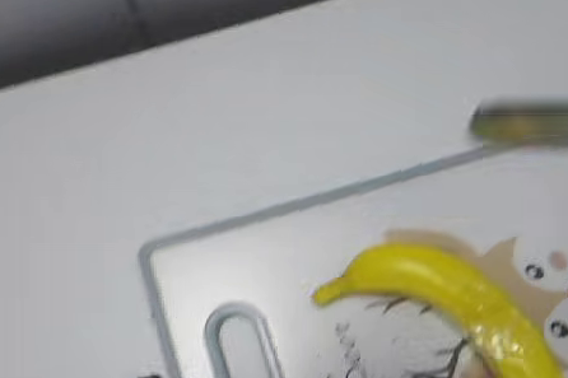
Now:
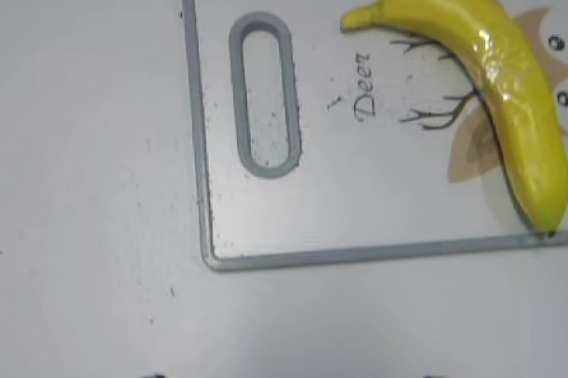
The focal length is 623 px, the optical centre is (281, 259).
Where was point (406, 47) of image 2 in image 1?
[384, 308]
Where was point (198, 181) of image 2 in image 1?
out of view
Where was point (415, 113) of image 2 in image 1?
[410, 376]
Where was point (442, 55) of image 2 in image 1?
[422, 309]
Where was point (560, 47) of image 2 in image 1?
[540, 275]
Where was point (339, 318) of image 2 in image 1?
out of view
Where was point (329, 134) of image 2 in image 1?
out of view
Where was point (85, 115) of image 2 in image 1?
out of view
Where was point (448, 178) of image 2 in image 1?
out of view
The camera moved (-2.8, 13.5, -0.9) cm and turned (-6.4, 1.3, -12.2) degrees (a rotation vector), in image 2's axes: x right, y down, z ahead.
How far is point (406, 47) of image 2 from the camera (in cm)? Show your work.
Same point in image 1: (384, 308)
Lens distortion: small
With the camera's turn undone = (384, 308) rotated by (6.4, -1.3, 12.2) degrees = (364, 258)
Disparity in y = 258 − 47 = 211 px
Pixels from centre = 258 − 259 = -1 px
Depth = (focal length × move down − pixels from centre × move ahead) / disparity = (623 × 13.5 − (-1) × (-0.9)) / 211 = (8410.5 − 0.9) / 211 = 8409.6 / 211 = 39.9 cm
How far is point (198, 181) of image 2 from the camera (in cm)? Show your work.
Same point in image 1: out of view, so can't triangulate
Depth by eye ≈ 39.5 cm
